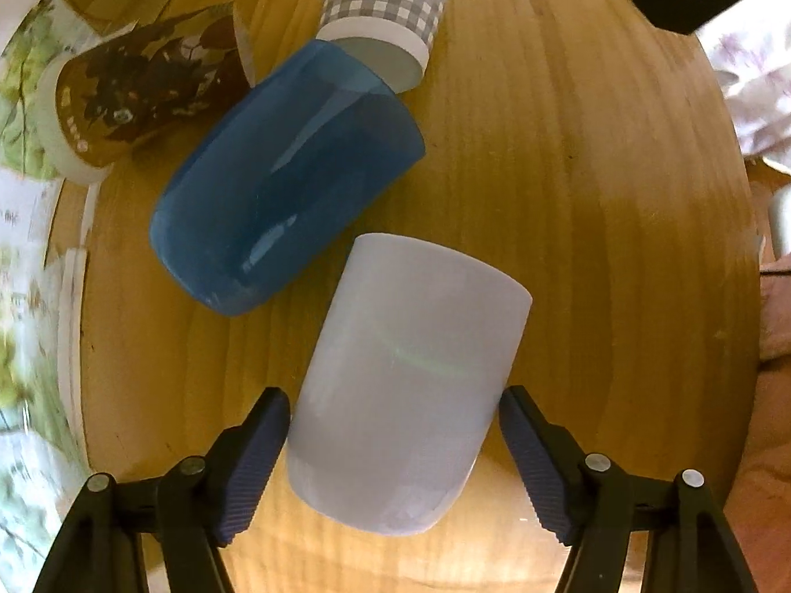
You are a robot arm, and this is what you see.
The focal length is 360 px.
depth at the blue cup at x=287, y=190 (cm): 11
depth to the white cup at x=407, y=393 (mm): 93
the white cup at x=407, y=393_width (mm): 60
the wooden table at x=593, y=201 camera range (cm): 15
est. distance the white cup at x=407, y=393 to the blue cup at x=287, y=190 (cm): 7
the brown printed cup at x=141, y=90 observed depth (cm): 12
